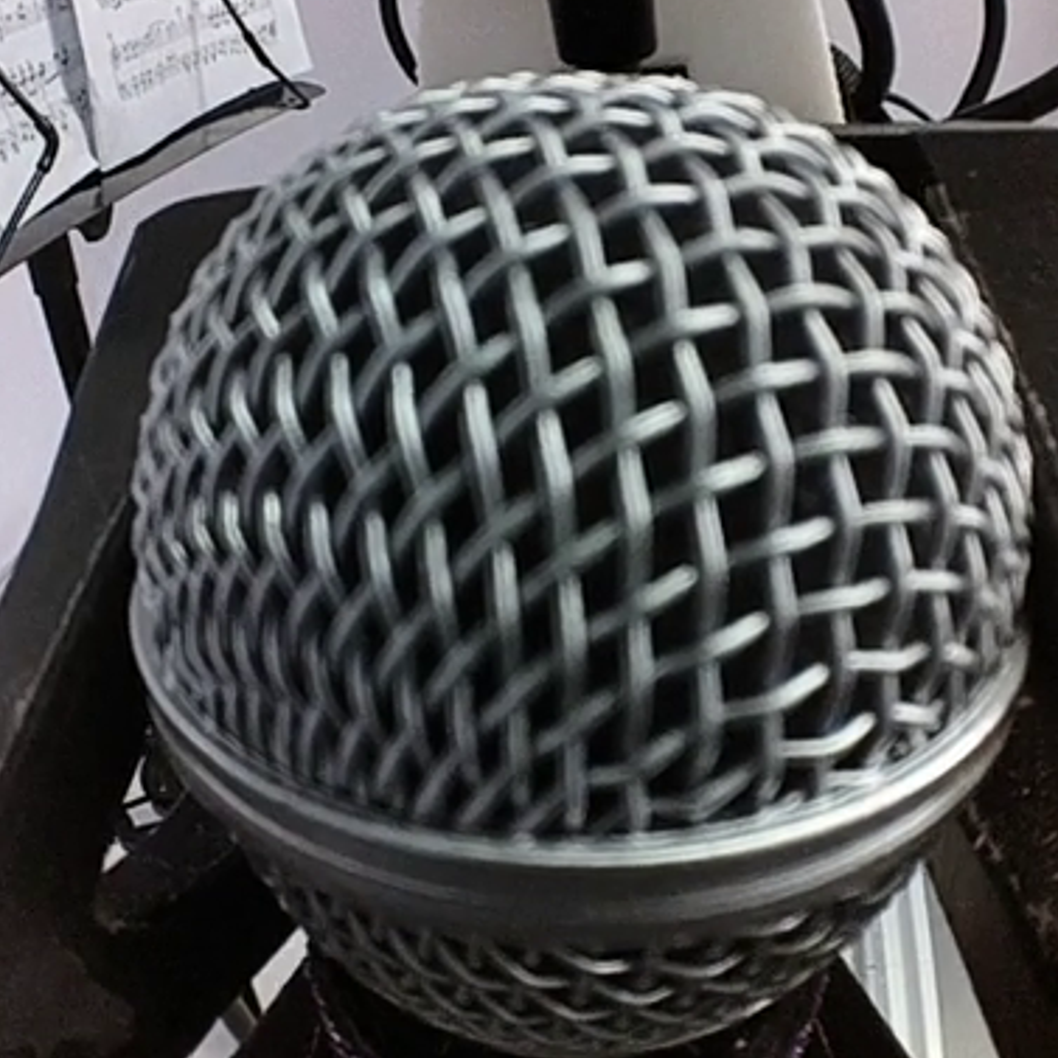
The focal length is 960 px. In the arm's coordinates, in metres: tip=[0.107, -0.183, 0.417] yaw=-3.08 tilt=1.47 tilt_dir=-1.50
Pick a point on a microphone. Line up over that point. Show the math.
Microphone: pixel (585, 464)
Where the gripper would land: (565, 972)
Error right in the image ~ 0.005 m
Error up in the image ~ -0.014 m (measured in the arm's xy plane; from this camera angle, the point appears above the landing spot)
Image right, in the arm's axes = (cos(yaw), sin(yaw)) = (cos(-3.08), sin(-3.08)) = (-0.998, -0.062)
Image up, in the arm's axes = (-sin(yaw), cos(yaw)) = (0.062, -0.998)
Move = error right * image right + error up * image up = 0.005 * (-0.998, -0.062) + (-0.014) * (0.062, -0.998) = (-0.006, 0.014) m
Goal = tip + move = (0.107, -0.183) + (-0.006, 0.014) = (0.101, -0.169) m
Length of the move = sqrt((-0.006)**2 + 0.014**2) = 0.015 m
Lined up to begin with (within 0.02 m)? 0.015 < 0.02, so yes
